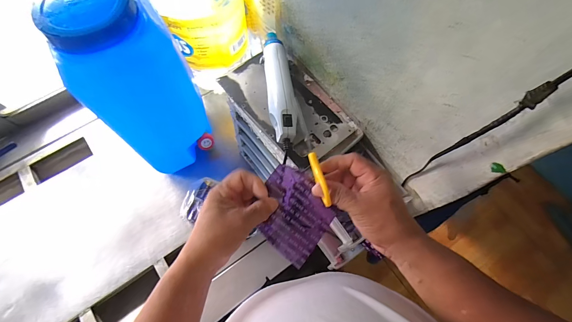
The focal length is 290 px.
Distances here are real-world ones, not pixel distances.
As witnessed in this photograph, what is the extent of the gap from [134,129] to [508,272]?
1540mm

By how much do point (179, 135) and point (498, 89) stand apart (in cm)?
53.6

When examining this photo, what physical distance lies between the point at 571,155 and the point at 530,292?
58.5 cm

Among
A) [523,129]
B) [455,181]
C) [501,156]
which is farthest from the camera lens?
[455,181]

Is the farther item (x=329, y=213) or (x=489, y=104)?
(x=329, y=213)

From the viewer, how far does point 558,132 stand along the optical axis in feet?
0.83

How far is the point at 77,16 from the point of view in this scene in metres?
0.36

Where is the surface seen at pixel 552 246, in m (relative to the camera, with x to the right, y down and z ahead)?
(1.112, 0.357, 1.208)

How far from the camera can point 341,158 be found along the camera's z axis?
1.118ft

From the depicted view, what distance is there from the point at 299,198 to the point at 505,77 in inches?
9.52

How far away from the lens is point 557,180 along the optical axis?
123.1 cm

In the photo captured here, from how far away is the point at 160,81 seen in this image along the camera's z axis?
0.49 m

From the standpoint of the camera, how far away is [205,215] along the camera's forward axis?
325 mm

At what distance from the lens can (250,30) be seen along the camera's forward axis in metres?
0.75

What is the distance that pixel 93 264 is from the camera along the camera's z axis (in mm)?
635

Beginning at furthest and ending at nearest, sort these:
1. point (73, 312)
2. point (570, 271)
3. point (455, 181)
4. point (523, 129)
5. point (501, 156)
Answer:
point (570, 271)
point (73, 312)
point (455, 181)
point (501, 156)
point (523, 129)

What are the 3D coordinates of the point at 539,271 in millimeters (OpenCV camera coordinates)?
(1053, 461, 1205)

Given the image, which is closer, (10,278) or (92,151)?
(10,278)

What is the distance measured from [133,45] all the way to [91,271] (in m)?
0.50

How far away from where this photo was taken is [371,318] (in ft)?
0.87

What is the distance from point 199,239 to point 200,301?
2.78 inches

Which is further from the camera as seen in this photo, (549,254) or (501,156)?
(549,254)

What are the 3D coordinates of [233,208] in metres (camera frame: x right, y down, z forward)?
(-0.060, 0.054, 0.331)
